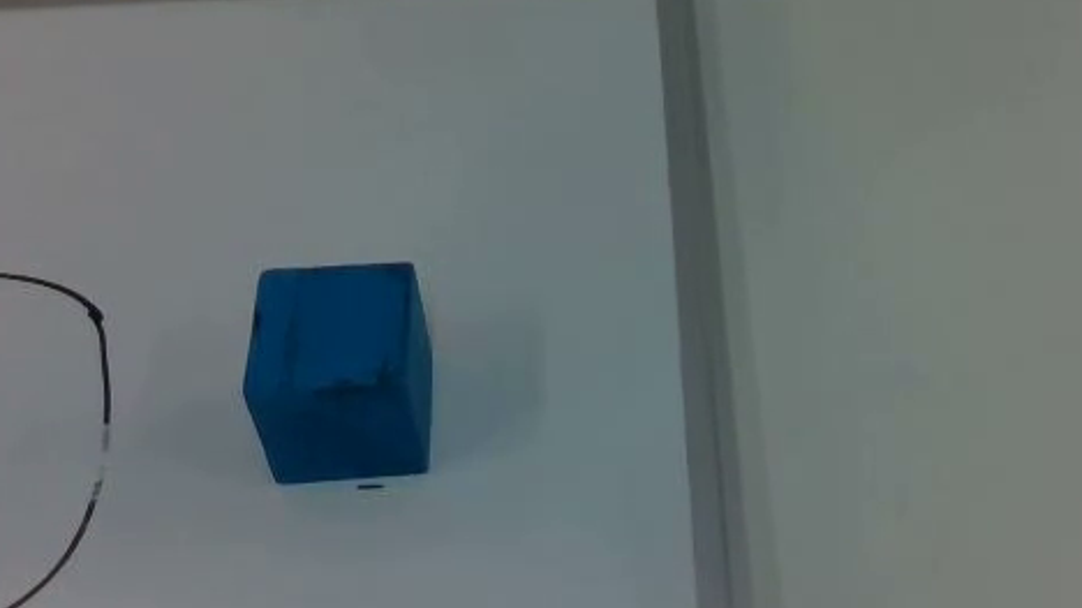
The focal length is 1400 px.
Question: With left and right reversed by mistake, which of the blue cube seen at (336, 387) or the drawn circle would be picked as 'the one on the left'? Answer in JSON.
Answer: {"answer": "the blue cube"}

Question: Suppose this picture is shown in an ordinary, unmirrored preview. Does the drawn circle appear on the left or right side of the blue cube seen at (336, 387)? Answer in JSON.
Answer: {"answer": "left"}

